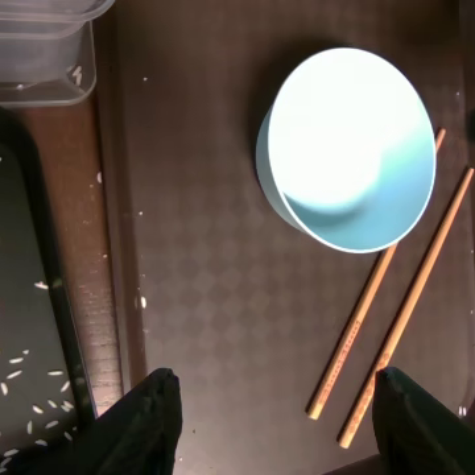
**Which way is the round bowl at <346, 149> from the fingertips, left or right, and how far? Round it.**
I'd say 0.05m to the right.

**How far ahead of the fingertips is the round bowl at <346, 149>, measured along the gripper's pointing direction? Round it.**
Roughly 0.23m.

